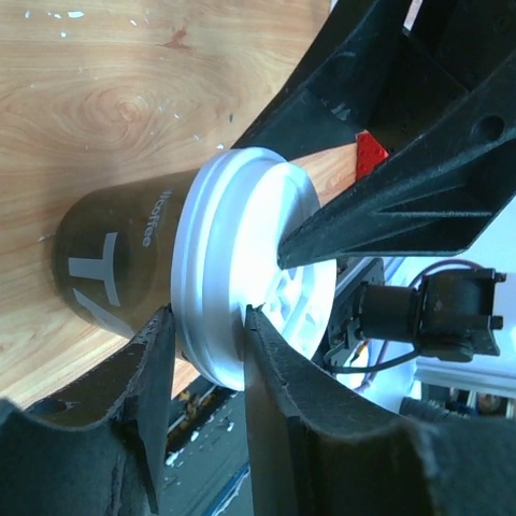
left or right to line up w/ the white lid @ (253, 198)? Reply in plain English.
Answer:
From the hand's current position, the white lid @ (253, 198) is to the right.
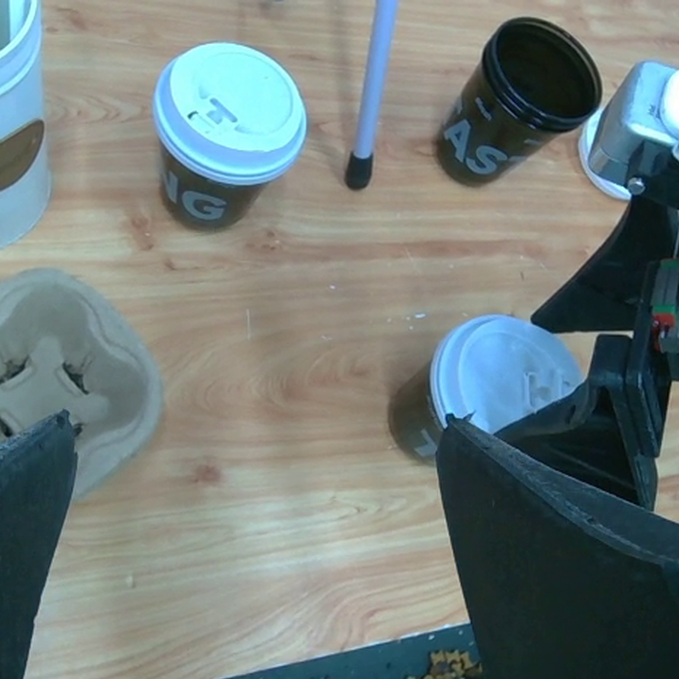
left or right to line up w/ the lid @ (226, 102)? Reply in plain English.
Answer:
From the hand's current position, the lid @ (226, 102) is to the left.
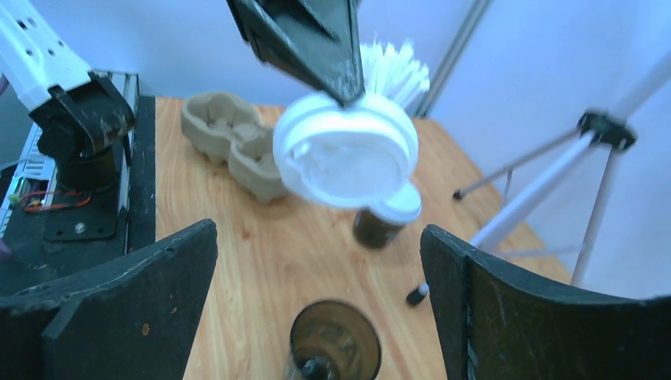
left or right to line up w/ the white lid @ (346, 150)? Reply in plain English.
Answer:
From the hand's current position, the white lid @ (346, 150) is to the right.
